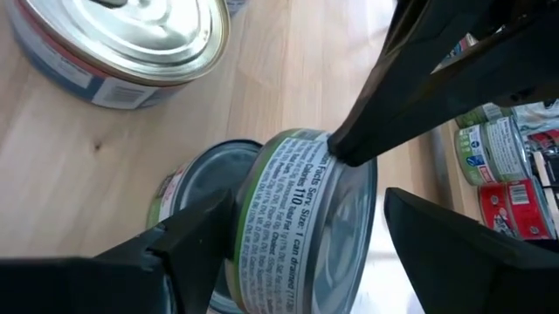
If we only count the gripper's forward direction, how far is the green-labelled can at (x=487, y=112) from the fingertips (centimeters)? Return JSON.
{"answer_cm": 29.5}

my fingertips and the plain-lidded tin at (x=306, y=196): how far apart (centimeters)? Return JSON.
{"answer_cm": 2.5}

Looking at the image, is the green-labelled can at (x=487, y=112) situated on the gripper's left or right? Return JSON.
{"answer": "right"}

